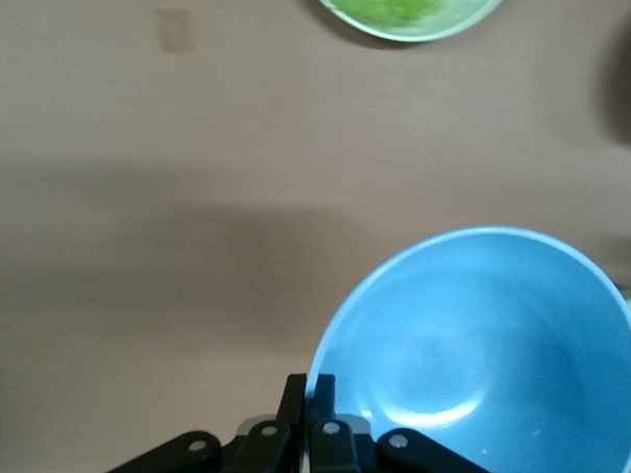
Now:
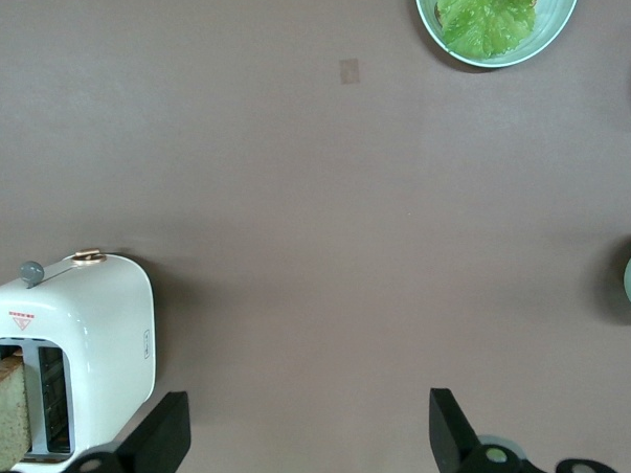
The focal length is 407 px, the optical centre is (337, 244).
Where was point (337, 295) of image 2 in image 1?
[176, 370]
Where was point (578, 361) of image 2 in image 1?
hidden
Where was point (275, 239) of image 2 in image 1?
[71, 291]
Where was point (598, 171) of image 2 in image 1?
[543, 200]
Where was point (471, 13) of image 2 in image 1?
out of view
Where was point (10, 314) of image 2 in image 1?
out of view
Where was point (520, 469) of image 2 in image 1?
on the gripper
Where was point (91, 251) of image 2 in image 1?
out of view
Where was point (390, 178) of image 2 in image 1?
[250, 203]
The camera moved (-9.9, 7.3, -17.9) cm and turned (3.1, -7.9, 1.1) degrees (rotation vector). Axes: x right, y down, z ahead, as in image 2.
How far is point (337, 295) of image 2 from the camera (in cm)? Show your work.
Same point in image 1: (176, 370)
Lens distortion: small
Without the rotation = (176, 370) rotated by (-3.1, 7.9, -1.1) degrees = (238, 391)
Shift in x = 238 - 337 = -99 px
Pixels from centre = 238 - 337 = -99 px
Depth = (focal length * move right - pixels from centre * move ahead) / shift = (407 * (-9.9) - (-99) * (-17.9)) / (-99) = (-4029.3 - 1772.1) / (-99) = -5801.4 / (-99) = 58.6 cm
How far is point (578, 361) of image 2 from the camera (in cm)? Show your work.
Same point in image 1: hidden, so can't triangulate
Depth by eye ≈ 60.6 cm
